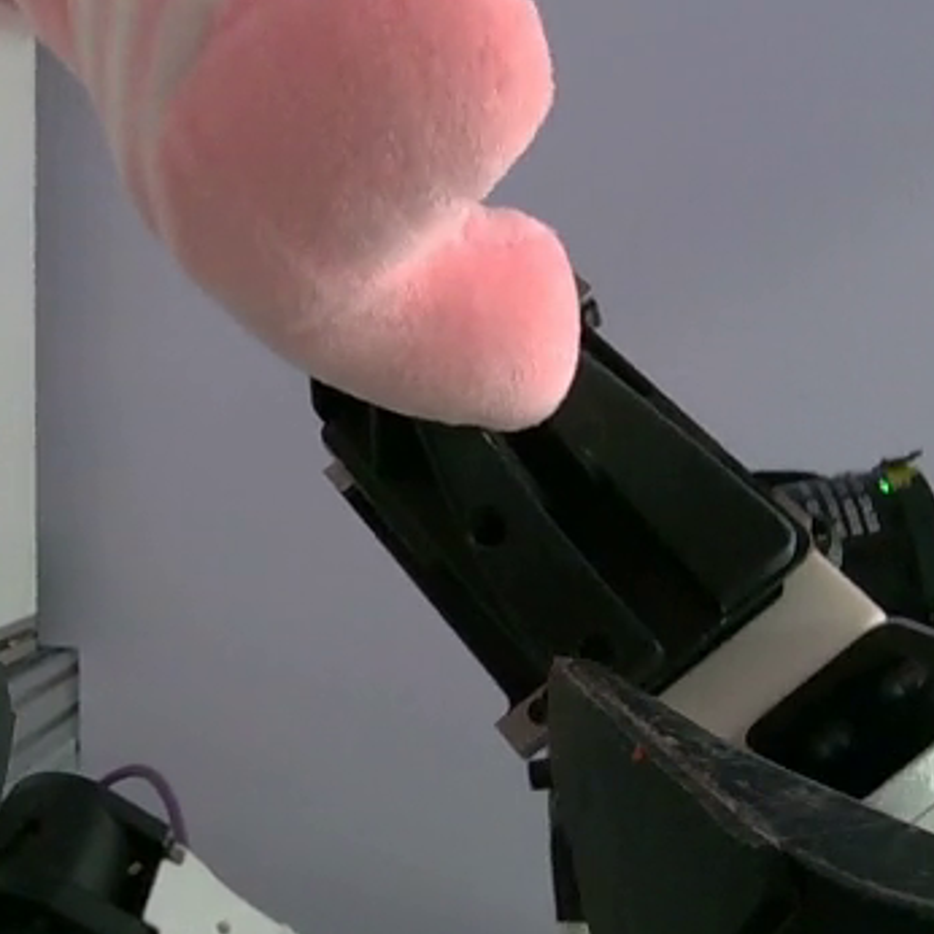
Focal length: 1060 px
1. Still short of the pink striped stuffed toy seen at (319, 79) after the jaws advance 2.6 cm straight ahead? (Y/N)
Y.
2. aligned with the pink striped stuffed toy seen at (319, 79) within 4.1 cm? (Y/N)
N.
